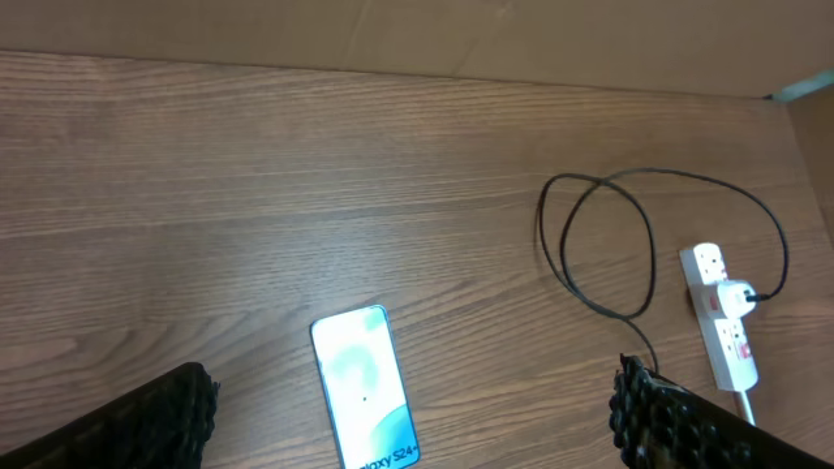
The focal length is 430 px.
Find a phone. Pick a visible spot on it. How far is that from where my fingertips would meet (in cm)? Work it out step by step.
Where the fingertips would meet: pixel (414, 385), depth ≈ 9.5 cm
Phone: pixel (372, 421), depth ≈ 40.4 cm
Ahead = object depth - fingertip depth = 40.4 - 9.5 = 30.9 cm
Right of the fingertips ≈ -4.3 cm
Down from the fingertips ≈ 14.4 cm
Straight-line distance = √(ahead² + right² + down²) = √(30.9² + (-4.3)² + 14.4²) = 34.4 cm
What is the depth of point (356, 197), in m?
0.457
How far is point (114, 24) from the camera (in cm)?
36.1
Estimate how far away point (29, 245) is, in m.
0.344
